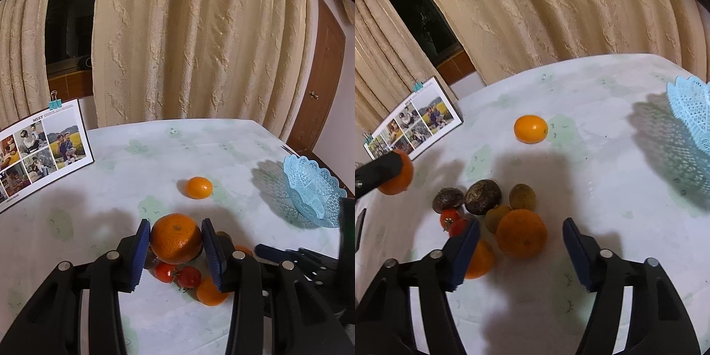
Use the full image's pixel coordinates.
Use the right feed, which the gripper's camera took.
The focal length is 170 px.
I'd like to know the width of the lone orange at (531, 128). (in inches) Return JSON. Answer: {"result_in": 1.7}
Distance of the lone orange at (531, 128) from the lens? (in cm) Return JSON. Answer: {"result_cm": 19.6}
